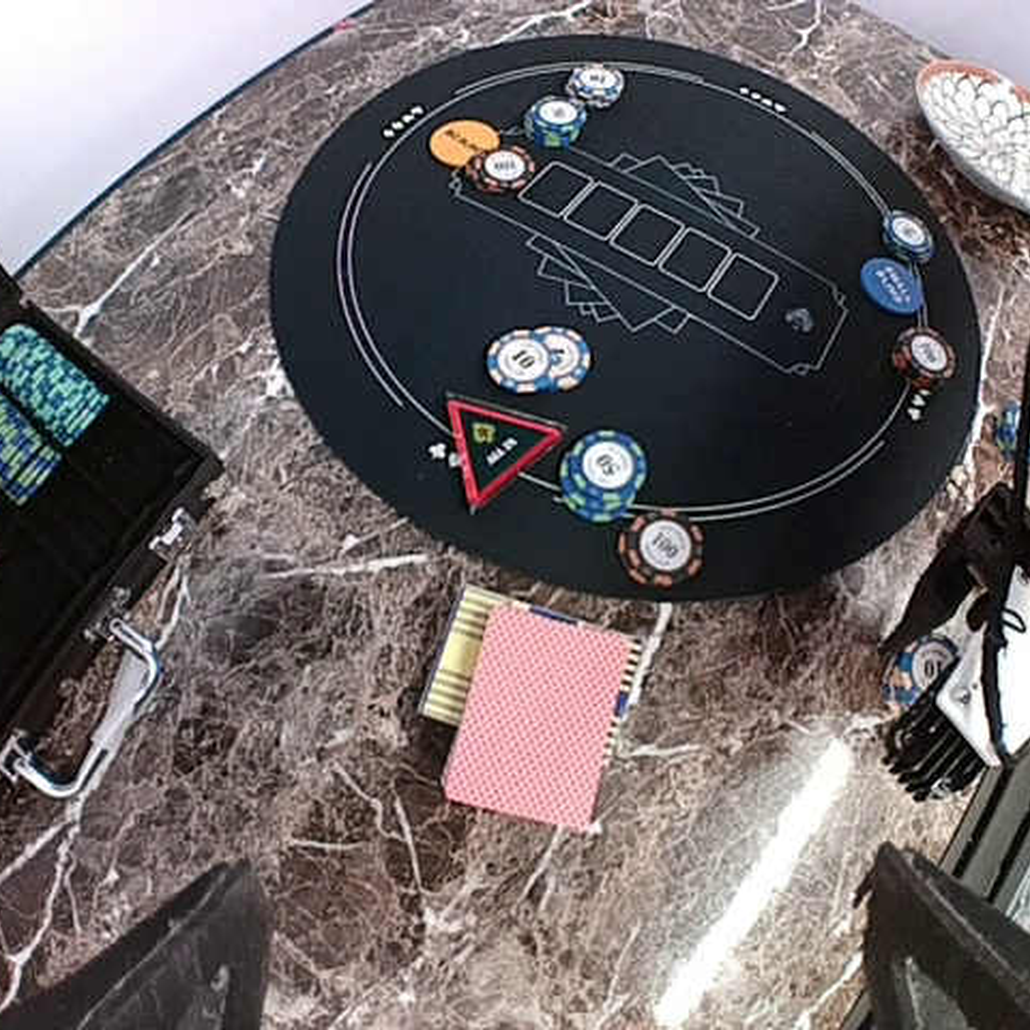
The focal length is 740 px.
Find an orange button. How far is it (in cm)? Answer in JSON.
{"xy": [464, 142], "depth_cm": 47.1}
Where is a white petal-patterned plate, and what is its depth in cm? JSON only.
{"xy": [1009, 142], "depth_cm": 53.0}
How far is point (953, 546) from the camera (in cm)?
27.2
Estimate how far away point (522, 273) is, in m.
0.434
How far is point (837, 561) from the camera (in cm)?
38.1
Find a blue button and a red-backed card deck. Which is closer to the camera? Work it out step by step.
Blue button: pixel (891, 284), depth ≈ 44.9 cm
Red-backed card deck: pixel (541, 711), depth ≈ 31.3 cm
Comparison: 31.3 < 44.9
Closer to the camera: red-backed card deck
